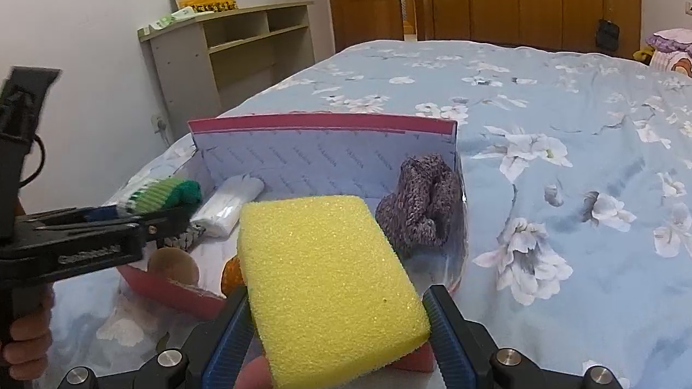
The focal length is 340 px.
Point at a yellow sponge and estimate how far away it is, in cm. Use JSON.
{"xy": [336, 307], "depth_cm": 10.3}
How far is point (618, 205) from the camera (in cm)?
25.9
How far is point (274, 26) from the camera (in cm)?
201.1
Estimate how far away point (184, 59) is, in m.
1.31
